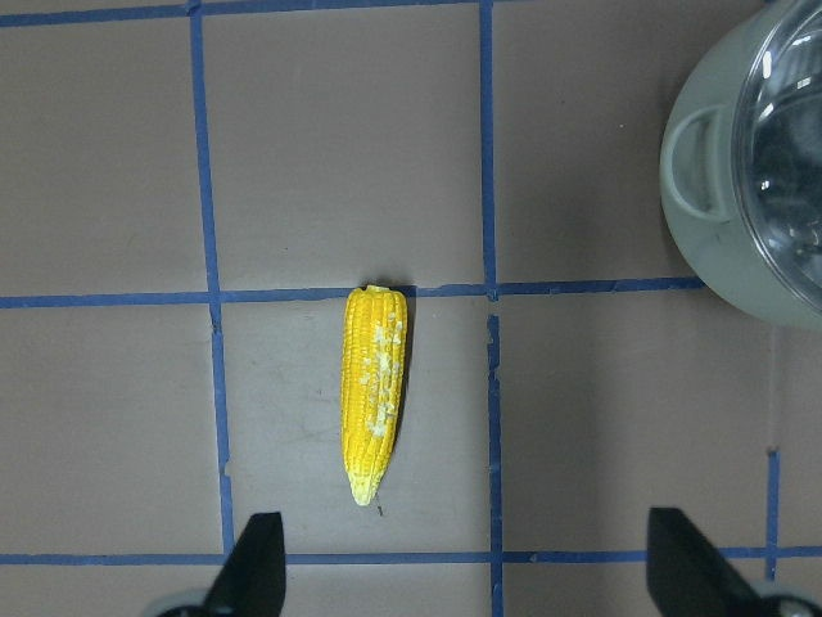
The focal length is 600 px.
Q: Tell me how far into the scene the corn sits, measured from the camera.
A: 18.4 inches.
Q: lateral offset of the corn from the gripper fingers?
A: Left by 1.9 inches.
